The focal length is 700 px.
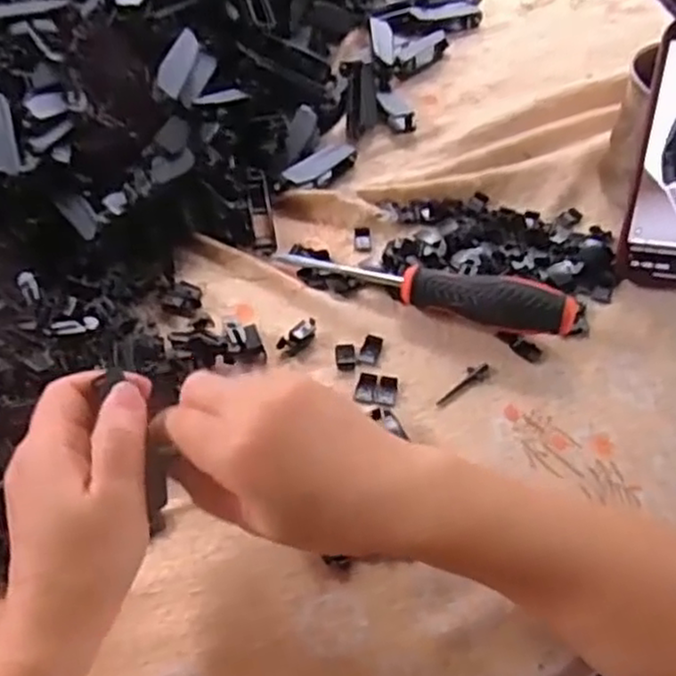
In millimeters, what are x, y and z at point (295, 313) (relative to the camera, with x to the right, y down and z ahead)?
(-26, -14, 463)

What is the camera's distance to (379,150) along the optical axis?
1.854ft

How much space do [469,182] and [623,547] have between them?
0.309m

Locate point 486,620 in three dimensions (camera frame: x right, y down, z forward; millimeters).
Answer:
(75, 142, 329)

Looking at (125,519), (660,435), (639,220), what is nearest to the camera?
(125,519)

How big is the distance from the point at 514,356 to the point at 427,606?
0.170 m

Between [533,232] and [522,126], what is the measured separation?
0.364ft

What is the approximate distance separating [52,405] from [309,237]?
0.817ft

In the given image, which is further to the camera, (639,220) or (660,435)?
(639,220)

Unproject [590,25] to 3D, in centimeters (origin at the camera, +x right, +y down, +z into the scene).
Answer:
(23.3, -28.2, 66.0)

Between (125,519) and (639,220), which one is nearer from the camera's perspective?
(125,519)

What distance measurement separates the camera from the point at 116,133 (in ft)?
1.648

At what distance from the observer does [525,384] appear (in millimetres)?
422

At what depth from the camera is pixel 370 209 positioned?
1.683ft

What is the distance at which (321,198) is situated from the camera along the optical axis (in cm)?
51.7

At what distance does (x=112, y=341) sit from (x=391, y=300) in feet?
0.575

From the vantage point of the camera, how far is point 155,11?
55.2cm

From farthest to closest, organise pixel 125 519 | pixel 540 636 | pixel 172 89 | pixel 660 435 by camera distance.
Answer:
pixel 172 89
pixel 660 435
pixel 540 636
pixel 125 519

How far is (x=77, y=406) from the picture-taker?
1.004ft

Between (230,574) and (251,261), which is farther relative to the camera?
(251,261)

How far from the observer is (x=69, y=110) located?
49.6cm

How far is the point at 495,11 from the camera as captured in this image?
68.2cm

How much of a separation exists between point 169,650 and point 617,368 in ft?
1.014
